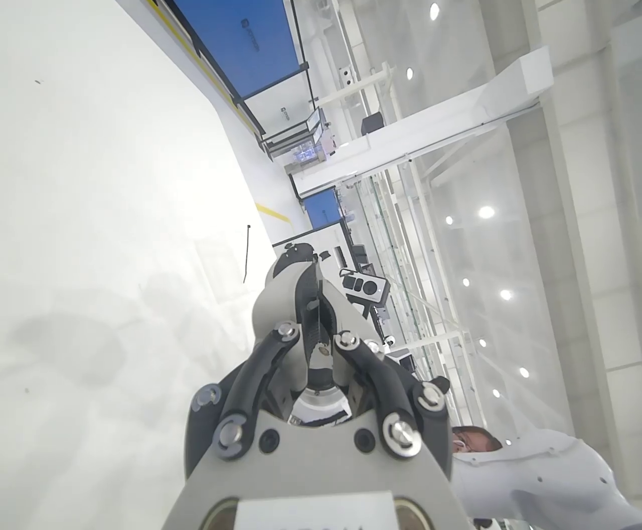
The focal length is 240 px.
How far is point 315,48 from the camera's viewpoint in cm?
387.0

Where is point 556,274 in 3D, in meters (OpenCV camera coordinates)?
(2.938, -0.080, 2.726)

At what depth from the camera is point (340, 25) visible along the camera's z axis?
378.9cm

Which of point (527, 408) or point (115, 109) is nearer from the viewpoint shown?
point (115, 109)

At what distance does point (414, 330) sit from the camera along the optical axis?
5185 mm

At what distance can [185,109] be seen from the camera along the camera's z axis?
15.26 inches

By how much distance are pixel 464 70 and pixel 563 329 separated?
3.593m

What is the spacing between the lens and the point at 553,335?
2965mm

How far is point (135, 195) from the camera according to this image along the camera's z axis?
235 mm

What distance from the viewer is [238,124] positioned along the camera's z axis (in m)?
2.425

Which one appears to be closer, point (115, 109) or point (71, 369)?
point (71, 369)

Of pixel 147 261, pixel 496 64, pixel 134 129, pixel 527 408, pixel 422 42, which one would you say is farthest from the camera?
pixel 527 408

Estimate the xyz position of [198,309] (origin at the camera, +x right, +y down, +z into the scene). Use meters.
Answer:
(-0.144, 0.035, 0.270)

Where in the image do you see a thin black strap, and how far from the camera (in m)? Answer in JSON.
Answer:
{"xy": [247, 251], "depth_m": 0.453}

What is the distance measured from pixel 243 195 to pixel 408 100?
4.926 m

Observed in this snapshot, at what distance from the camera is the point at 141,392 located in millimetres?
178

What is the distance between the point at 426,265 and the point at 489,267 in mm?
1283

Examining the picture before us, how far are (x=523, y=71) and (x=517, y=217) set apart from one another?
5.476 ft
